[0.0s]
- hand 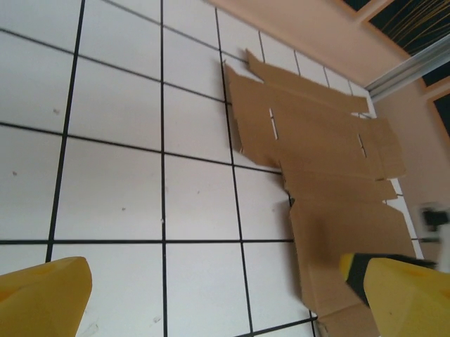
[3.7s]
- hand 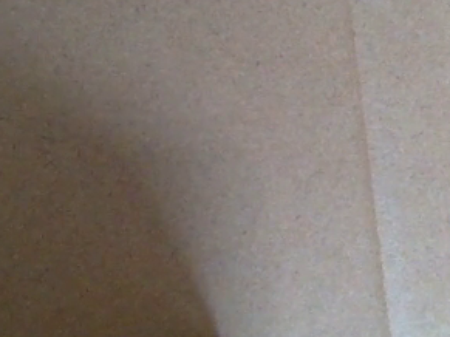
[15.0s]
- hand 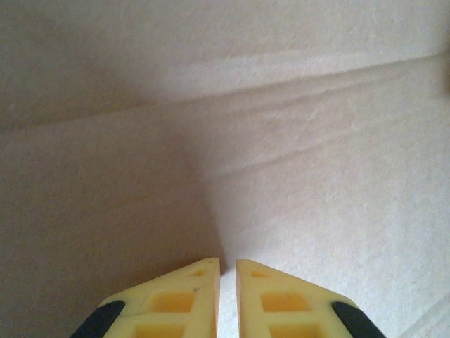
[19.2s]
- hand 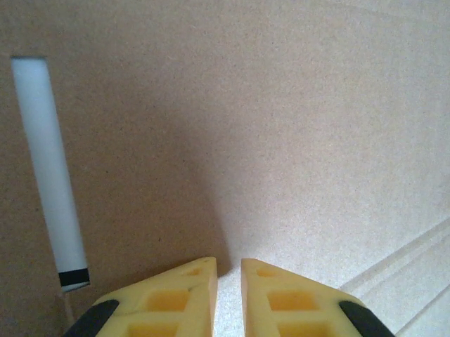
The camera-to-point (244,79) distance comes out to 93 mm.
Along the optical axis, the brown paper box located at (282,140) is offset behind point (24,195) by 41 mm.
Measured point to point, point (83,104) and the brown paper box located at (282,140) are 68 mm apart.
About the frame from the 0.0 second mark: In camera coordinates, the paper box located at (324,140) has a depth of 529 mm.
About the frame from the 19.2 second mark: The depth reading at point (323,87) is 114 mm.
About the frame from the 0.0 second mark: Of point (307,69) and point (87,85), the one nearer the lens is point (87,85).
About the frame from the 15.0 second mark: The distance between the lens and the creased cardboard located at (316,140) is 118 mm.
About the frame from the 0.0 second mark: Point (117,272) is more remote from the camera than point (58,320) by 170 mm.
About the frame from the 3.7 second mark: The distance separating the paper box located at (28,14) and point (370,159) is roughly 63 mm.
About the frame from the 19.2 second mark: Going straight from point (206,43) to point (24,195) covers 64 mm.
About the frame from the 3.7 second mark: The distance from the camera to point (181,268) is 93 mm.
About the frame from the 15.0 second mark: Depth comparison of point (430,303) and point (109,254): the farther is point (430,303).
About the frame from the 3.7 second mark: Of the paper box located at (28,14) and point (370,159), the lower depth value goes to the paper box located at (28,14).
